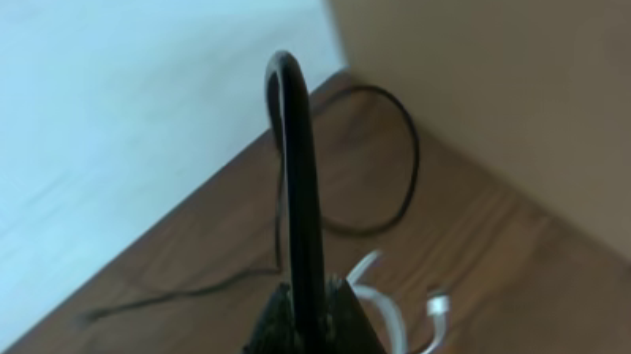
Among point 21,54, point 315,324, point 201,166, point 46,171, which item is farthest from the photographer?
point 201,166

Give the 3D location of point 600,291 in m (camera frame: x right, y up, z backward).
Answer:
(0.272, -0.109, -0.506)

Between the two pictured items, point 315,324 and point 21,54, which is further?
point 21,54

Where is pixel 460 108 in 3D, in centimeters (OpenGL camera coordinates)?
(15.3, 7.3, -54.3)

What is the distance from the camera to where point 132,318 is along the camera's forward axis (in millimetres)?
588

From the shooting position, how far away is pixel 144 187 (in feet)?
1.95

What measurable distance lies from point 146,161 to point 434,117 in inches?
13.20

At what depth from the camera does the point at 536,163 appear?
1.664 ft

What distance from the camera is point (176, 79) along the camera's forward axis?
1.754 feet

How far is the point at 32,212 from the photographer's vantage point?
51.0cm

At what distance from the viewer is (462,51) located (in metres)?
0.47

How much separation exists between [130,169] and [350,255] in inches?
10.30

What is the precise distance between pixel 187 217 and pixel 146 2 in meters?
0.28

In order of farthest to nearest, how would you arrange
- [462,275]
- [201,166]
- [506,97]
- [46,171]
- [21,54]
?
[201,166]
[462,275]
[46,171]
[506,97]
[21,54]

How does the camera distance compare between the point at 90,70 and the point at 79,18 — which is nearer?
the point at 79,18

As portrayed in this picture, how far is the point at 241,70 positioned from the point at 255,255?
215 mm

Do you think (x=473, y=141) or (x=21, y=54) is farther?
(x=473, y=141)

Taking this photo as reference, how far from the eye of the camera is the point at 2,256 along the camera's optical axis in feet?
1.69

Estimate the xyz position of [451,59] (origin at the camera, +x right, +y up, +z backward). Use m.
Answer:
(0.129, 0.113, -0.489)

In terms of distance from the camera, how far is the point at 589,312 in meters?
0.50

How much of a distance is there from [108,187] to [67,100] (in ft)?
0.41

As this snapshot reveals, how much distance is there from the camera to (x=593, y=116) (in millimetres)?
398

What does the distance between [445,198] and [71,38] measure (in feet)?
1.37
